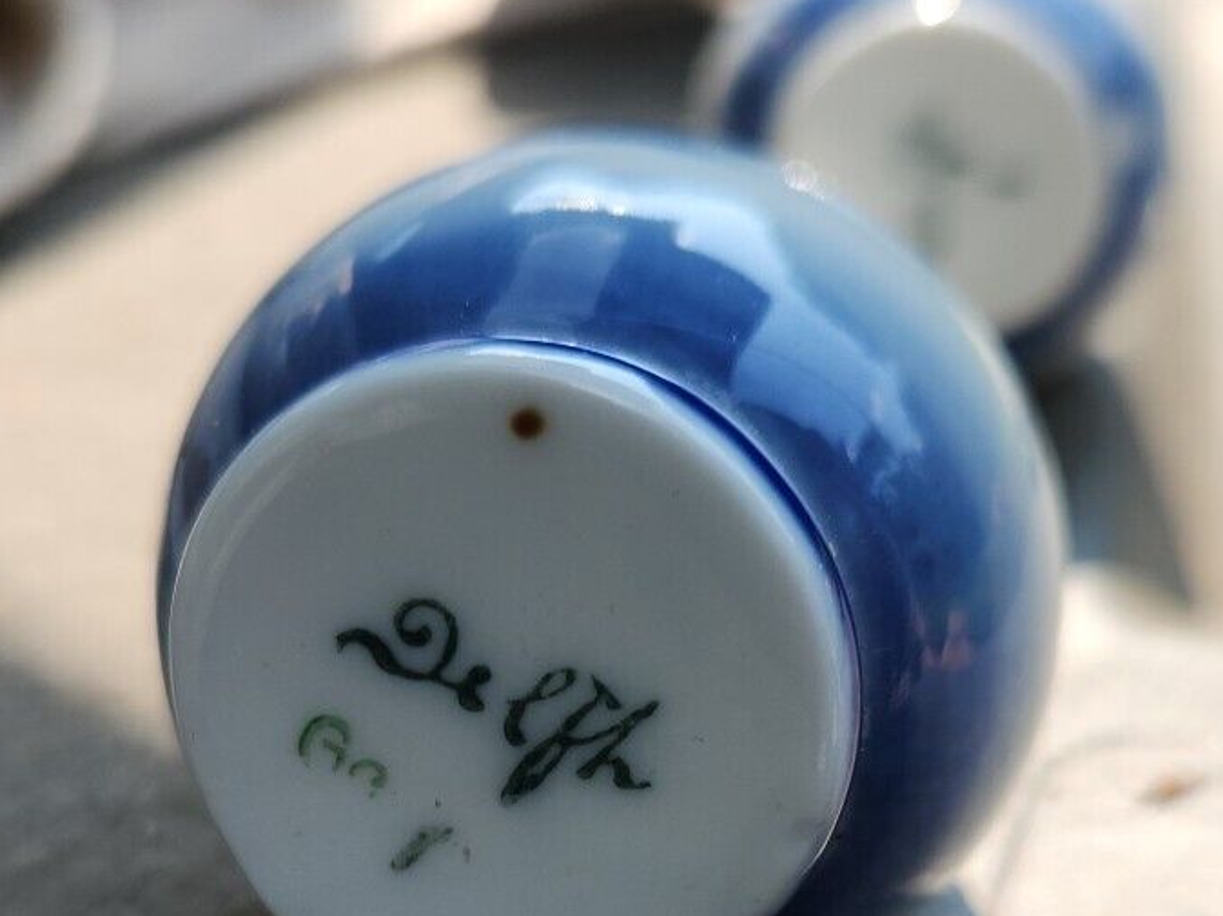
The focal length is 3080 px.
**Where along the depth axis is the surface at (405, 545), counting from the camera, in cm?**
14.7 cm

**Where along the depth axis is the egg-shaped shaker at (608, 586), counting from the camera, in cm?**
14.6 cm

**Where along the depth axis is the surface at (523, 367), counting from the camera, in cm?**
14.4 cm

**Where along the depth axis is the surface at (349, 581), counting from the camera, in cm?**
14.8 cm

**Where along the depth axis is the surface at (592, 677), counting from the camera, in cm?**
14.7 cm

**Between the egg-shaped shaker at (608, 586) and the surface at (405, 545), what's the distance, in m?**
0.010 m

